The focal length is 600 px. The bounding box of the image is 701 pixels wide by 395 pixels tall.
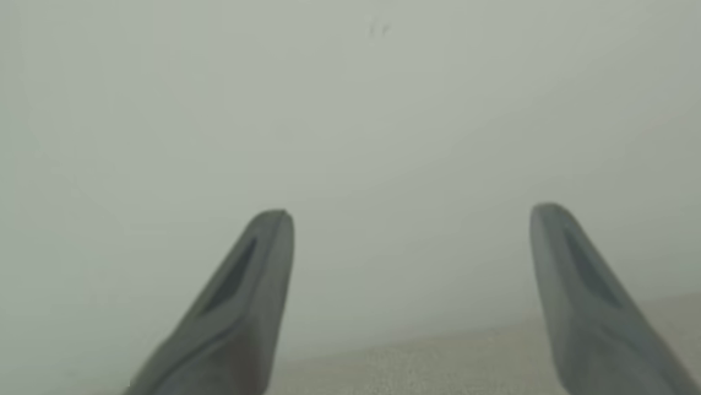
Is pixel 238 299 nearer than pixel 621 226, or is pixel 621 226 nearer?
pixel 238 299

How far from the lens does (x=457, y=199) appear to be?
641 mm

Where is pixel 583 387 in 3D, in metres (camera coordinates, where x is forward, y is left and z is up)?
(0.076, -0.031, -0.025)

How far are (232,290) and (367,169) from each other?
54.4 centimetres

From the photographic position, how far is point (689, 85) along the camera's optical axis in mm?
603

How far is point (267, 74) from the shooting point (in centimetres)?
60.2

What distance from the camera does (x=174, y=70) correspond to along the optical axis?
0.60 m

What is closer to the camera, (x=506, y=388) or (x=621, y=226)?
(x=506, y=388)

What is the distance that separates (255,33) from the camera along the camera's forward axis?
591 millimetres

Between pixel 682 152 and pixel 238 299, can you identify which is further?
pixel 682 152

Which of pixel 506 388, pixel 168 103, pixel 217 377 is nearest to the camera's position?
pixel 217 377

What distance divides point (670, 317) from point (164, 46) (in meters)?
0.52

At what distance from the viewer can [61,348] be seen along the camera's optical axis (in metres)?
0.70

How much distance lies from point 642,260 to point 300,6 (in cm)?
47.1

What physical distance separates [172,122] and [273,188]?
0.382 ft

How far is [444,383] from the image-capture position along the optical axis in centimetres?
43.4

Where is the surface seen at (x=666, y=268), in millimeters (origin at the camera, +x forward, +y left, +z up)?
(668, -372, -84)

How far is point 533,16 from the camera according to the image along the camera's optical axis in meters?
0.58

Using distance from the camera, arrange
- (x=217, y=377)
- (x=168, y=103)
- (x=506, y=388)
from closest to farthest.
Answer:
(x=217, y=377) < (x=506, y=388) < (x=168, y=103)

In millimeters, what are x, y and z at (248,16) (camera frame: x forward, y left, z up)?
(586, 95, 173)

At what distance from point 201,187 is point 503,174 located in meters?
0.31

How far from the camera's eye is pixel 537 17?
1.911ft

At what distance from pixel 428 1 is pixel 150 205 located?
34.6 centimetres
